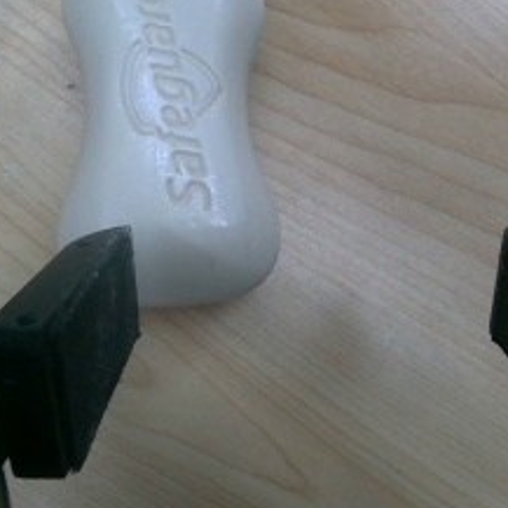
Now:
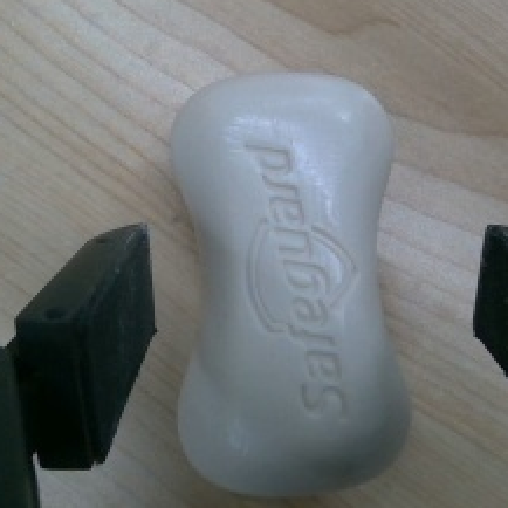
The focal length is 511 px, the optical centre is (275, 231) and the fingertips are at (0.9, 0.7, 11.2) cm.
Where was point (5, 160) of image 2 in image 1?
out of view
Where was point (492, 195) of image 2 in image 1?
[363, 80]
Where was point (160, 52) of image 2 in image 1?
out of view
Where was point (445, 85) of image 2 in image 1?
out of view
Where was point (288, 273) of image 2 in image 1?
[159, 85]
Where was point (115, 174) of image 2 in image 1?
[14, 45]
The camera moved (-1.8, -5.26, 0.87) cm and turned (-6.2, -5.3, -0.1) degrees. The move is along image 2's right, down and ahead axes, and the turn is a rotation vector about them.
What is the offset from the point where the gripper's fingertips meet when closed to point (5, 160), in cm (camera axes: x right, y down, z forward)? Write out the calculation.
Match in image 1: out of view, so can't triangulate
Depth: about 13.2 cm
Right of the camera = (x - centre x) * depth / focal length = (5 - 275) * 13.2 / 511 = -7.0 cm
Down from the camera = (y - centre y) * depth / focal length = (160 - 231) * 13.2 / 511 = -1.8 cm
From the fingertips = (right, down, depth) - fingertips = (-7.0, -1.8, 13.2) - (0.9, 0.7, 11.2) = (-7.9, -2.5, 2.0) cm
If I closed now, would that point be between the fingertips? no
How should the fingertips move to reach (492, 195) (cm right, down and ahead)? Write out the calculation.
Match in image 1: (363, 80)
Lens distortion: small
With the camera's turn undone = (363, 80) rotated by (6.2, 5.3, 0.1) degrees = (418, 14)
Shift in y = 14 - 195 = -181 px
Pixels from centre = 14 - 231 = -217 px
Depth = (focal length * move down - pixels from centre * move ahead) / shift = (511 * (-5.26) - (-217) * 0.87) / (-181) = (-2687.86 - (-188.79)) / (-181) = -2499.07 / (-181) = 13.8 cm
Right of the camera = (x - centre x) * depth / focal length = (492 - 275) * 13.8 / 511 = 5.9 cm
Down from the camera = (y - centre y) * depth / focal length = (195 - 231) * 13.8 / 511 = -1.0 cm
From the fingertips = (right, down, depth) - fingertips = (5.9, -1.0, 13.8) - (0.9, 0.7, 11.2) = (5.0, -1.7, 2.6) cm
If I closed now, would that point be between the fingertips? no
